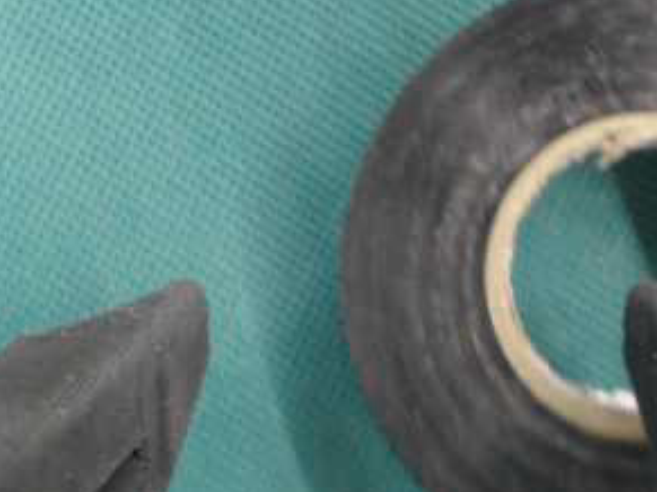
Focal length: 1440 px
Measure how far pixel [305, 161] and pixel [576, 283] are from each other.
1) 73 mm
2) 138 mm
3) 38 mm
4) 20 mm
3
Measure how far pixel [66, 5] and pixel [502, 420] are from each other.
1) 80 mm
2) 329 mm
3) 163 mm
1
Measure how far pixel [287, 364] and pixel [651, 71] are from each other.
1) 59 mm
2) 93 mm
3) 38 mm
1
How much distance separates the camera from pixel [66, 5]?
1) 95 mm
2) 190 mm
2
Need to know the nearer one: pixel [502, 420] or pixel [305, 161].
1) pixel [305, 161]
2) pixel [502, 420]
2
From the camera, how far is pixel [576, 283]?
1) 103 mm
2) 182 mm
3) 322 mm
2
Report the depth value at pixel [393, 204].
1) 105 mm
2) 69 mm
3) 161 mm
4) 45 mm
3
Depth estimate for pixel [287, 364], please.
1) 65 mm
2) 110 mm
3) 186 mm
3
